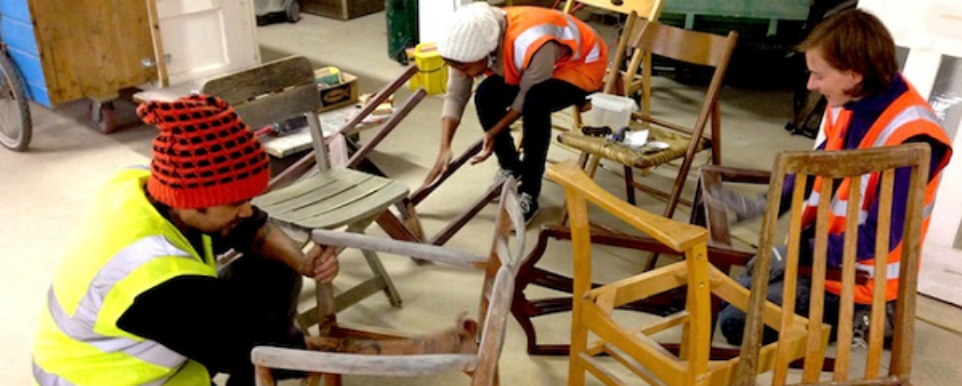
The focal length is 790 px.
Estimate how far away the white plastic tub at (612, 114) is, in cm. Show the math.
Opposite edges: (582, 113), (630, 121)
Physical span ≈ 19.3 cm
Span in the image = √((630 - 582)² + (121 - 113)²) = 49 px
Depth = focal length × physical span / span in the image = 790 × 19.3 / 49 = 311.2 cm
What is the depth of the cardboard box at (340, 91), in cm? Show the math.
Opposite edges: (342, 72), (342, 107)
Physical span ≈ 17.6 cm
Span in the image = 107 - 72 = 35 px
Depth = focal length × physical span / span in the image = 790 × 17.6 / 35 = 397.3 cm
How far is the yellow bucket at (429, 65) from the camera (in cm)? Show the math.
Opposite edges: (428, 42), (428, 94)
Physical span ≈ 30.0 cm
Span in the image = 94 - 42 = 52 px
Depth = focal length × physical span / span in the image = 790 × 30.0 / 52 = 455.8 cm
